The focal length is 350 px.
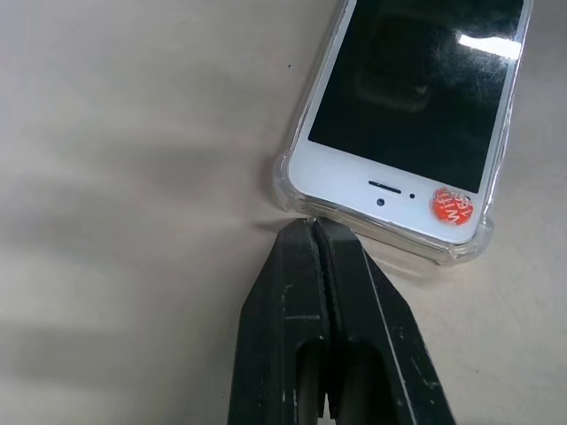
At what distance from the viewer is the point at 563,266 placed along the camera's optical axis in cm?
10.0

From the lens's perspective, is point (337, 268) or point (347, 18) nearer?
point (337, 268)

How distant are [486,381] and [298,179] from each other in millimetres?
74

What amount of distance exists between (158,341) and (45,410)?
0.031 meters

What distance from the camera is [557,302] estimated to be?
98mm

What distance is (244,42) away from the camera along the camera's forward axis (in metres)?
0.117

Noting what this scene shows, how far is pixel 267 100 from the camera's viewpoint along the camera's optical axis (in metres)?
0.112

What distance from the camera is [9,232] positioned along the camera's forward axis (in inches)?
3.87

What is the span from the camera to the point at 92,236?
0.324 feet

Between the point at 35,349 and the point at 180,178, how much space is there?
0.059 metres

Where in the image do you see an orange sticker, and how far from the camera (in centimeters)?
(454, 206), 9.5 centimeters

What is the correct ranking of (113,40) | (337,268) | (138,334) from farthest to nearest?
(113,40) > (138,334) > (337,268)

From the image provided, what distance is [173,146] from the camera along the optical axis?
0.107 meters

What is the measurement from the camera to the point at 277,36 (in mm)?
118

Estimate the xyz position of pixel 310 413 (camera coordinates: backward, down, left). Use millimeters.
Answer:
(-61, 35, -5)

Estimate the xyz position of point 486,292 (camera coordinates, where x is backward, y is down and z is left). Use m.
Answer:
(-0.099, 0.023, -0.058)

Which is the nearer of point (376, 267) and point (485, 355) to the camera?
point (376, 267)

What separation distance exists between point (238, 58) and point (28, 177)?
0.075 metres

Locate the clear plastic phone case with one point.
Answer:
(288, 188)
